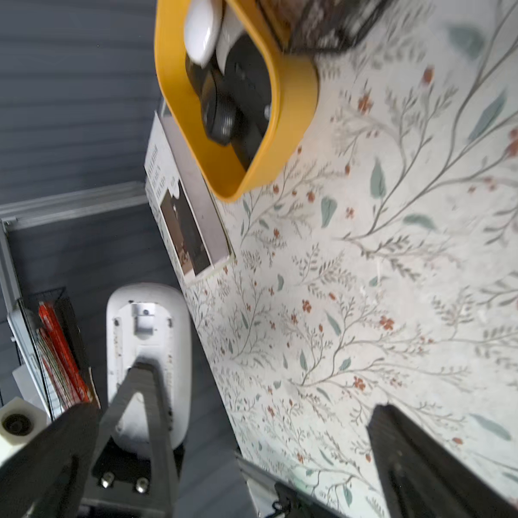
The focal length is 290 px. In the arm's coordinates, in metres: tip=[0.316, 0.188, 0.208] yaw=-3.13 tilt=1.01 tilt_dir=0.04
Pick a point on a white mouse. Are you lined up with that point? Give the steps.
White mouse: at (203, 20)
Going straight down, the gripper lands at: (498, 256)
Error right in the image ≈ -0.276 m
Error up in the image ≈ 0.147 m
Image right, in the arm's axes = (cos(yaw), sin(yaw)) = (cos(-3.13), sin(-3.13)) = (-1.000, -0.012)
Image up, in the arm's axes = (-sin(yaw), cos(yaw)) = (0.012, -1.000)
Move = error right · image right + error up · image up = -0.276 · (-1.000, -0.012) + 0.147 · (0.012, -1.000) = (0.278, -0.144) m
Goal = tip + move = (0.316, 0.188) + (0.278, -0.144) = (0.594, 0.044) m
Length of the move = √(0.278² + (-0.144)²) = 0.313 m
Lined up (within 0.02 m)? 0.313 ≥ 0.02, so no
